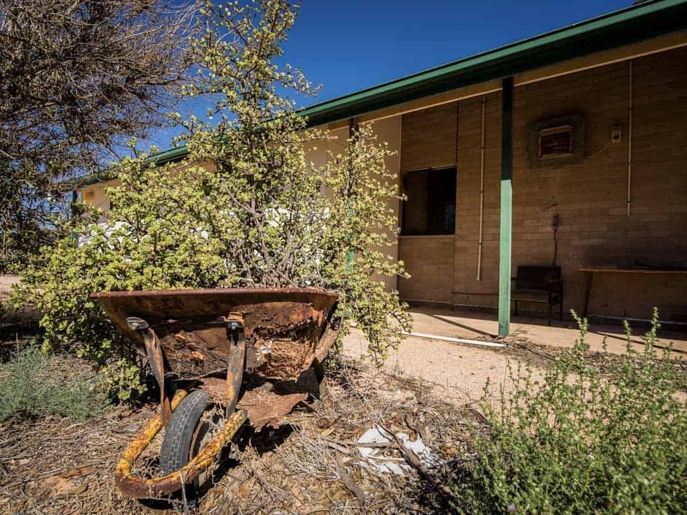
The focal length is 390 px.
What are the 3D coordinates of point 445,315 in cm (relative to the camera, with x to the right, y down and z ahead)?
(169, 97, 650)

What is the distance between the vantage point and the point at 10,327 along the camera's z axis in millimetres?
4523

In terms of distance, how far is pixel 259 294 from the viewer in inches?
60.9

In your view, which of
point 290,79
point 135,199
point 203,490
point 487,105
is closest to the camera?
point 203,490

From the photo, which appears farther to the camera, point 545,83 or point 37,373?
point 545,83

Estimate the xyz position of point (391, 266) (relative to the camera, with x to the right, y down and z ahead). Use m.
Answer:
(0.34, 0.06, 2.77)

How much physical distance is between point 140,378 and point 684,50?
7.52 m

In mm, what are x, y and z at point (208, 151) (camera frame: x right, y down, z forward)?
(-980, -769, 2790)

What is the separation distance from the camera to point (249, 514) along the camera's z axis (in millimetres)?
1562

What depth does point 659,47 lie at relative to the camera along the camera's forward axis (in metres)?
3.73

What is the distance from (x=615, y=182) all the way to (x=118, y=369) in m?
6.71

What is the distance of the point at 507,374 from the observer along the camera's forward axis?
3.31 m

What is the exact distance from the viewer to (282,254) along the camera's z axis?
2643 mm

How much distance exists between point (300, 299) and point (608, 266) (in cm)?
585

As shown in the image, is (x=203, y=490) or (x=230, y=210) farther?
(x=230, y=210)

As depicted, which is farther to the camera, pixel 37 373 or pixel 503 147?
pixel 503 147

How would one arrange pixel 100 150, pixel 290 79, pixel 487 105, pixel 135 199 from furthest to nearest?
pixel 487 105
pixel 100 150
pixel 290 79
pixel 135 199

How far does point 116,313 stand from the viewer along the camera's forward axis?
1.63 metres

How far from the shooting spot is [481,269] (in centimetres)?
697

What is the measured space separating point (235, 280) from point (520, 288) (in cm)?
495

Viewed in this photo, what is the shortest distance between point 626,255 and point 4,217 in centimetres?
745

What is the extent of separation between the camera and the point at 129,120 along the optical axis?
15.3 ft

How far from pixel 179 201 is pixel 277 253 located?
71 centimetres
